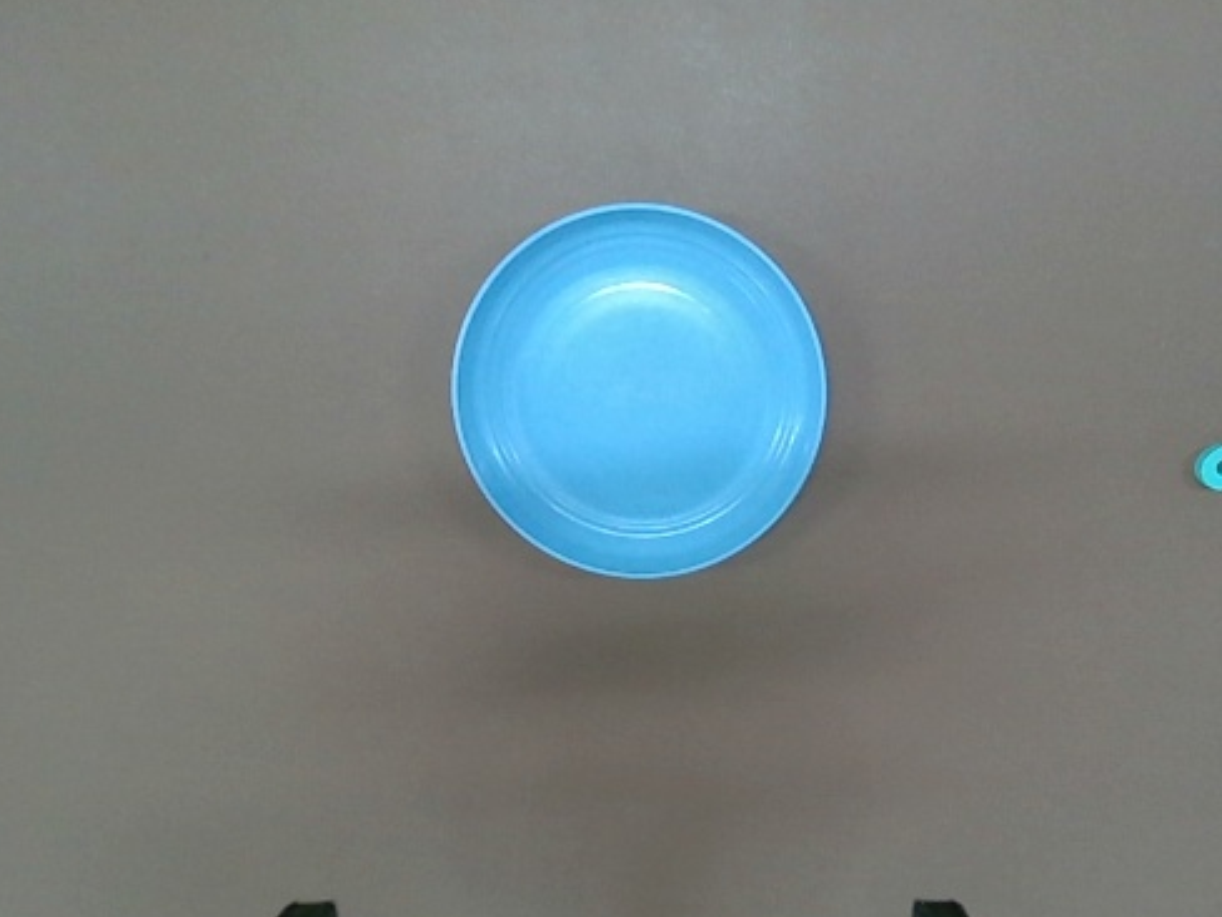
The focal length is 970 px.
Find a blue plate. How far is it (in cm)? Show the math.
Position in the image: (639, 369)
Endpoints: (639, 204), (639, 577)
Span in pixels = 577 - 204 = 373 px
Real span ≈ 19.6 cm
Distance = focal length · real span / span in pixels = 970 · 19.6 / 373 = 51.0 cm
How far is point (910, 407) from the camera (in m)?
0.540
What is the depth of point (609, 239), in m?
0.499
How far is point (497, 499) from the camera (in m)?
0.527
